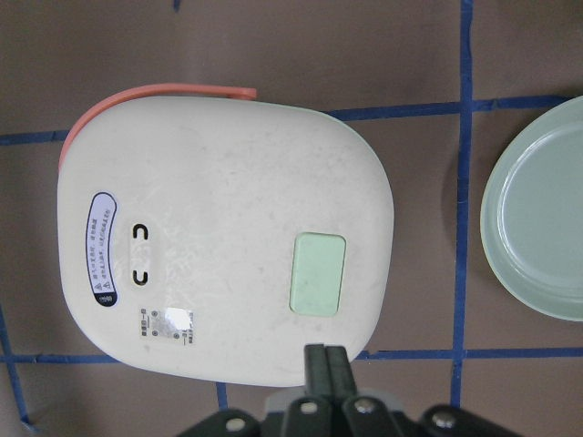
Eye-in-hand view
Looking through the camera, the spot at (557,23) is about 14in away.
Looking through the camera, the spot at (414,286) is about 16in away.
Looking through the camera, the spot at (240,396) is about 18in away.
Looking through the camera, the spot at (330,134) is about 8in away.
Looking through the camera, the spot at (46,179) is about 16in away.
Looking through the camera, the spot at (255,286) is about 9in away.
